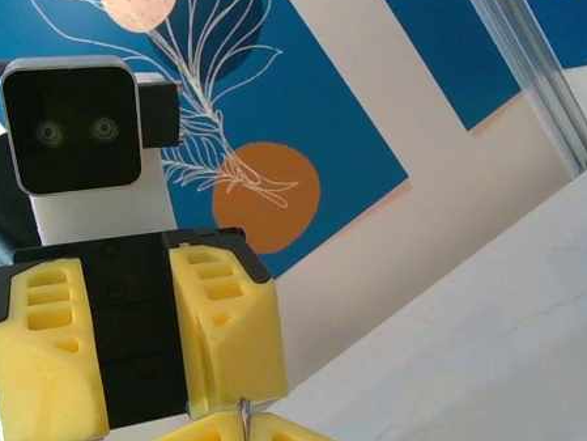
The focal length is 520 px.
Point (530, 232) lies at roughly 0.721 meters from the camera.
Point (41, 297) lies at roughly 0.133 meters from the camera.
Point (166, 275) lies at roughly 0.179 meters from the camera.
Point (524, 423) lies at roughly 0.464 meters from the camera.
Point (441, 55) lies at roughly 0.769 meters from the camera.
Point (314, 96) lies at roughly 0.742 meters from the camera.
